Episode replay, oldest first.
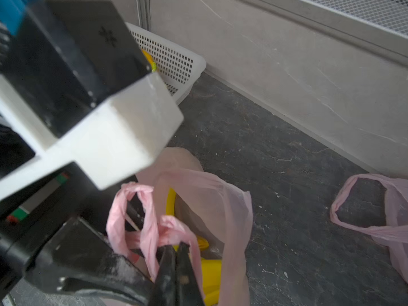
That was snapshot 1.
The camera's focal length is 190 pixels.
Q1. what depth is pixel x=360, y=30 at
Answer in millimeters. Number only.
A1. 414

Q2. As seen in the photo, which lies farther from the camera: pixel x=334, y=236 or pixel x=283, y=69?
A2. pixel x=283, y=69

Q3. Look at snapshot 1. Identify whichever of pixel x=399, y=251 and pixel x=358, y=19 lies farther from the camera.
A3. pixel x=399, y=251

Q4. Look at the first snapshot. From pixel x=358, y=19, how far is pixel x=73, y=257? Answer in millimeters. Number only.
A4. 446

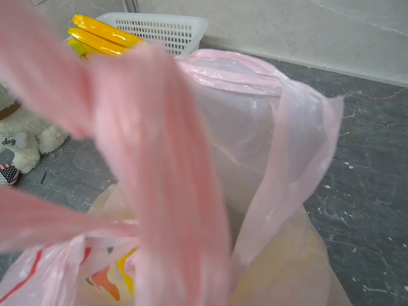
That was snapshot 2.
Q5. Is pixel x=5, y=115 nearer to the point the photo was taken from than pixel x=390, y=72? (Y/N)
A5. Y

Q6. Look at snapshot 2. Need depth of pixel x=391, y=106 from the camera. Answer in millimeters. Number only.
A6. 384

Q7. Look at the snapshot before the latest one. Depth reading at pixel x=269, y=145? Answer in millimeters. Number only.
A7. 539

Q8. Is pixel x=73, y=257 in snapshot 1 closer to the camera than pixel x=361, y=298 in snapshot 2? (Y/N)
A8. Y

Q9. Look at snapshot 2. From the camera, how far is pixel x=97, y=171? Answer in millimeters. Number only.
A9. 350

